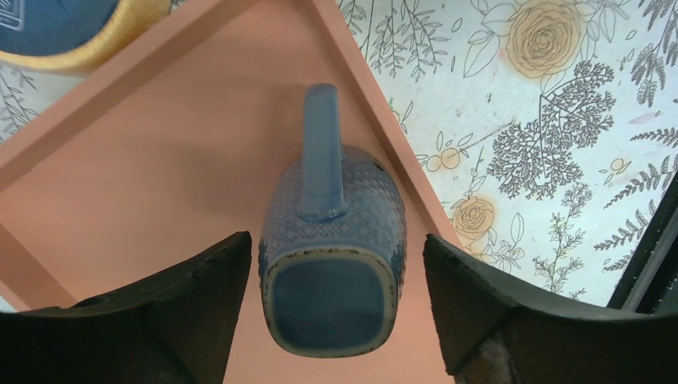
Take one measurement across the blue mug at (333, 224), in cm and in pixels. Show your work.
Real size: about 7.7 cm
Endpoints: (325, 357), (340, 133)
Size in the image = sqrt((340 - 325)^2 + (357 - 133)^2) = 225 px
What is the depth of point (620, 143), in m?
0.201
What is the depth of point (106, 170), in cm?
18.4
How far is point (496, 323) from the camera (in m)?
0.078
